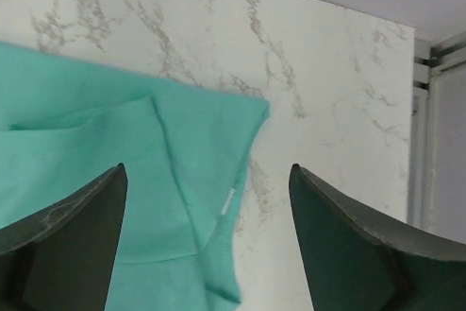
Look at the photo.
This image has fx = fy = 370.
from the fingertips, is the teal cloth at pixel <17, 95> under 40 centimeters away Yes.
